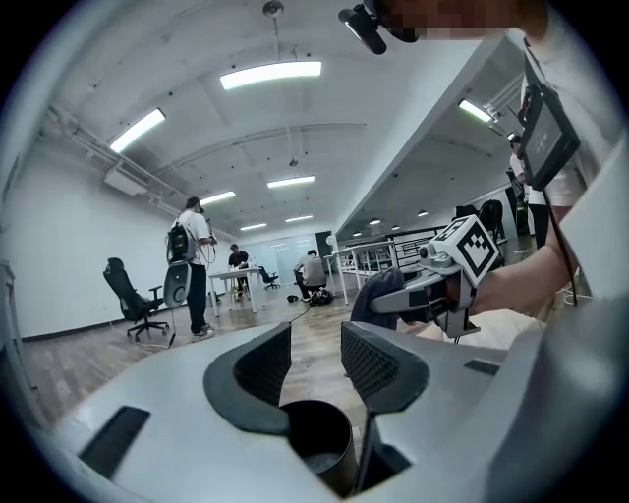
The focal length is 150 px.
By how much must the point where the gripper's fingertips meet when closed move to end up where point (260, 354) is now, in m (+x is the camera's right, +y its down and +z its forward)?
(-0.039, 0.007, -0.037)

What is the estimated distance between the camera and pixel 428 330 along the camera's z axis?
43.7 centimetres

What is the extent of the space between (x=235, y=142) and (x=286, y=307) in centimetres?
346.7

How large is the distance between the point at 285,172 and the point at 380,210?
368.5cm

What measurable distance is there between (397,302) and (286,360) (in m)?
0.143

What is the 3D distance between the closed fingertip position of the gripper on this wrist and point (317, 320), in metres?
1.665

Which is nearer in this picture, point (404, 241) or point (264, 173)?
point (404, 241)

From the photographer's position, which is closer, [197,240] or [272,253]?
[197,240]

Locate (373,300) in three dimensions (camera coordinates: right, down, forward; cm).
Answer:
(7.3, 6.1, 16.9)

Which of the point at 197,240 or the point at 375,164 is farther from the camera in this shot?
the point at 375,164

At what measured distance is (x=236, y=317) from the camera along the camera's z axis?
7.016 feet

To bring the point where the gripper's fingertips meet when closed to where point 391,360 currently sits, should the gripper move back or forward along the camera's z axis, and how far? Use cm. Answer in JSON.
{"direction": "back", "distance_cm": 5.2}

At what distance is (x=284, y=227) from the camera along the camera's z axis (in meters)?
5.703

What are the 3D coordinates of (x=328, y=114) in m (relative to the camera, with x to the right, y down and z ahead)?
(0.273, -2.657, 2.266)

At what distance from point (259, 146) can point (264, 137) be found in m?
0.361

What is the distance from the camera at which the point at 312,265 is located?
2.445m

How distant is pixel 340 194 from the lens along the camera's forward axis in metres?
5.462

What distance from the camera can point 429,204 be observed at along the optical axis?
190.97 inches

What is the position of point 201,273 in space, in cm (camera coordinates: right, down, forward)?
(-132.5, 26.8, 148.7)

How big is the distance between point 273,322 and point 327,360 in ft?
3.621

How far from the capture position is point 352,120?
8.020 ft

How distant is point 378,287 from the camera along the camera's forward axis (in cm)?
16.6

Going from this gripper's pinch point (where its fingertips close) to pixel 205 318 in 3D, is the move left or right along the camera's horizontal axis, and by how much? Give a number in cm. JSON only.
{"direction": "left", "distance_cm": 194.2}

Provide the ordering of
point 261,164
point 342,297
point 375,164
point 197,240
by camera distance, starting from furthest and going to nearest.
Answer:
point 261,164
point 375,164
point 342,297
point 197,240

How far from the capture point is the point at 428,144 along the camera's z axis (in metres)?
2.592

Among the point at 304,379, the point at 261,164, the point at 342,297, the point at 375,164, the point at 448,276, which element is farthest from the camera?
the point at 261,164

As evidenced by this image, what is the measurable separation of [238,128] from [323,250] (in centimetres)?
445.8
